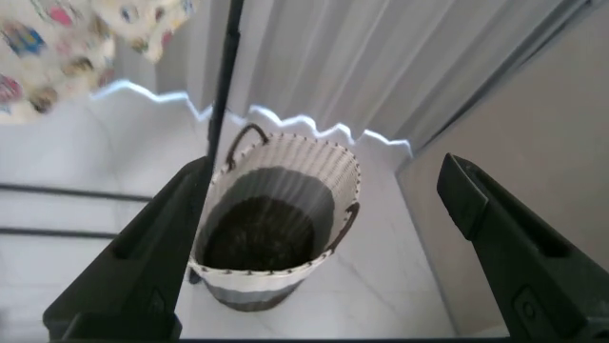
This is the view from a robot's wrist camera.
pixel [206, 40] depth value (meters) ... 1.129
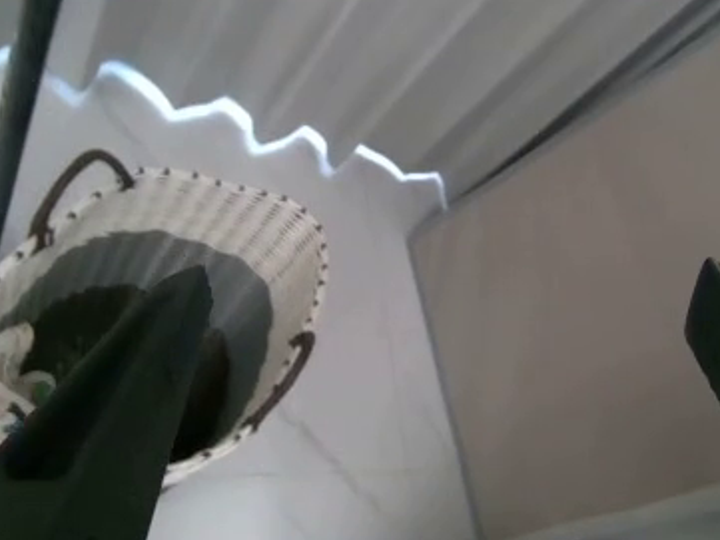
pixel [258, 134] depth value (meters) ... 1.527
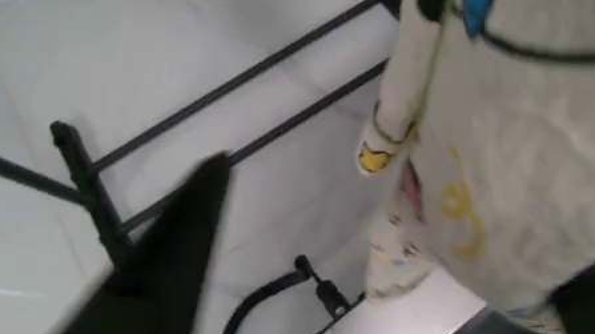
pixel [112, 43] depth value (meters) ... 0.978
